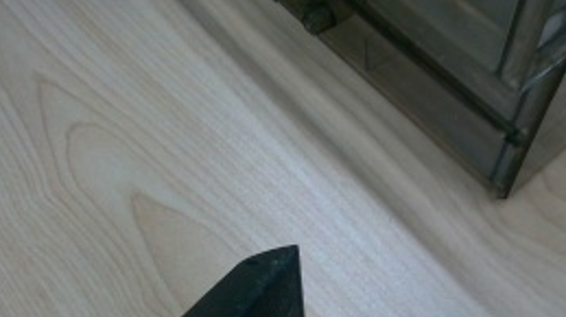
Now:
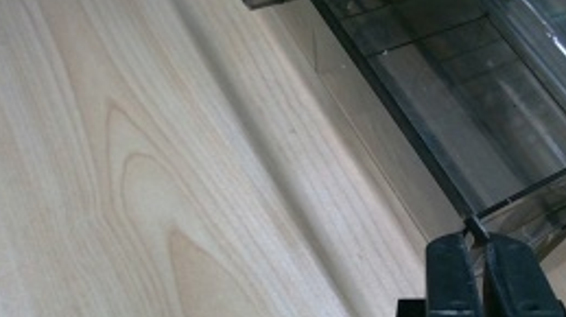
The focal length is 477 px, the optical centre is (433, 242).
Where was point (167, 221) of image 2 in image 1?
[125, 186]
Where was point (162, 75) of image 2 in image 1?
[92, 41]
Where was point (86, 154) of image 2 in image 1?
[21, 133]
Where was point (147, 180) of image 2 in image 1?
[95, 148]
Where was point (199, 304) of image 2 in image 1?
[178, 264]
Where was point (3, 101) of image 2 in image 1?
out of view
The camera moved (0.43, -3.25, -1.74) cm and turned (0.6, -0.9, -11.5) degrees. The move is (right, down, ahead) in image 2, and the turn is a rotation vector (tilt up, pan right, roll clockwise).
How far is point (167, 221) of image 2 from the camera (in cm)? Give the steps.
Same point in image 1: (125, 186)
Lens distortion: small
Corrected for the turn = (125, 186) rotated by (-0.6, 0.9, 11.5) degrees = (153, 133)
Disparity in y = 133 - 221 = -88 px
Pixels from centre = 133 - 242 = -109 px
Depth = (focal length · move down - pixels from centre · move ahead) / disparity = (477 · (-3.25) - (-109) · (-1.74)) / (-88) = (-1550.25 - 189.66) / (-88) = -1739.91 / (-88) = 19.8 cm
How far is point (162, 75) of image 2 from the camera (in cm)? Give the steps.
Same point in image 1: (92, 41)
Lens distortion: small
Corrected for the turn = (92, 41) rotated by (-0.6, 0.9, 11.5) degrees = (150, -13)
Disparity in y = -13 - 75 = -88 px
Pixels from centre = -13 - 242 = -255 px
Depth = (focal length · move down - pixels from centre · move ahead) / disparity = (477 · (-3.25) - (-255) · (-1.74)) / (-88) = (-1550.25 - 443.7) / (-88) = -1993.95 / (-88) = 22.7 cm
